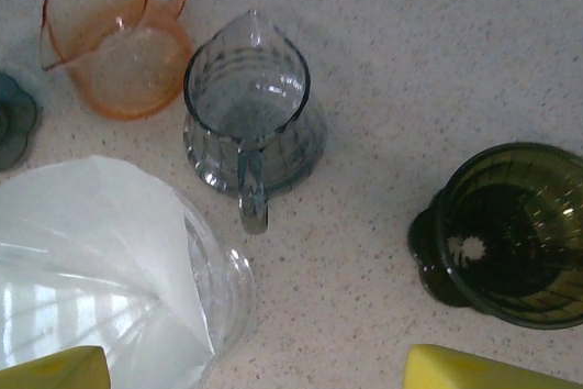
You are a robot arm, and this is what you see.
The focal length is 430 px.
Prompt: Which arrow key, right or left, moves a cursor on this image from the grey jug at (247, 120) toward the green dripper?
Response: Right

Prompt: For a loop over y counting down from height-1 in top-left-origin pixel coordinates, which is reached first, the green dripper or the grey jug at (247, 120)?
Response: The green dripper

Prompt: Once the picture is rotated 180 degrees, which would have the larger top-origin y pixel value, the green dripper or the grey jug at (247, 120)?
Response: The grey jug

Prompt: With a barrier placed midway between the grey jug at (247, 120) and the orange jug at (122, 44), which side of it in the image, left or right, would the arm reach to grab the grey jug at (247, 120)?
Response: Right

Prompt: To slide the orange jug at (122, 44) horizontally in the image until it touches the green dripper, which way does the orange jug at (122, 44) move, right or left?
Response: Right

